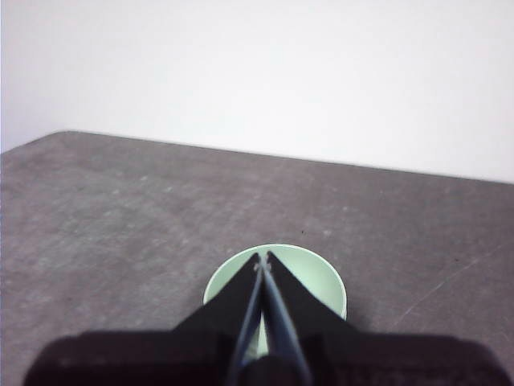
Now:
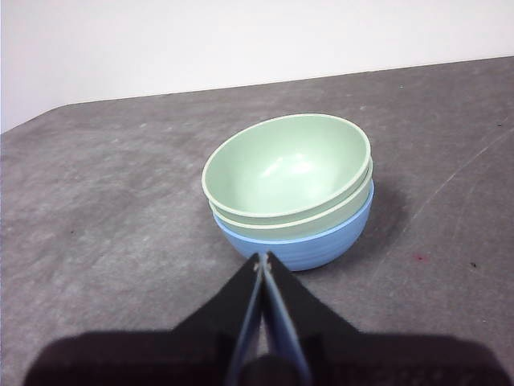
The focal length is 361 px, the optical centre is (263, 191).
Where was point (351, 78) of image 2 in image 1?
[340, 169]
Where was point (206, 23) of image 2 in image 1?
[218, 93]
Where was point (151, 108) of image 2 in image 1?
[153, 158]
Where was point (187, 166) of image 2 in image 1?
[182, 242]
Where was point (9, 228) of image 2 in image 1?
[8, 281]
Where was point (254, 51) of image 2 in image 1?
[257, 126]
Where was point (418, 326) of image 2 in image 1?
out of view
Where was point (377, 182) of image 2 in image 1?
[348, 302]
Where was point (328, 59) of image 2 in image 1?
[322, 146]
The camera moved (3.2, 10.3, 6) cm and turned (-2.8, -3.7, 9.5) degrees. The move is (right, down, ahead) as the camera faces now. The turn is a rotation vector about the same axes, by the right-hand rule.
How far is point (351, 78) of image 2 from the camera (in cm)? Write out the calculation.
In image 1: (340, 169)
Lens distortion: small
With the camera's turn undone = (340, 169) rotated by (2.8, 3.7, -9.5) degrees = (359, 136)
Shift in y = 136 - 78 = 58 px
Pixels from centre = 136 - 191 = -55 px
Depth = (focal length · move down - pixels from centre · move ahead) / shift = (361 · 10.3 - (-55) · 6) / 58 = (3718.3 - (-330)) / 58 = 4048.3 / 58 = 69.8 cm
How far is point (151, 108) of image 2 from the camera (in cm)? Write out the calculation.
In image 1: (153, 158)
Lens distortion: small
With the camera's turn undone = (153, 158) rotated by (2.8, 3.7, -9.5) degrees = (172, 157)
Shift in y = 157 - 108 = 49 px
Pixels from centre = 157 - 191 = -34 px
Depth = (focal length · move down - pixels from centre · move ahead) / shift = (361 · 10.3 - (-34) · 6) / 49 = (3718.3 - (-204)) / 49 = 3922.3 / 49 = 80.0 cm
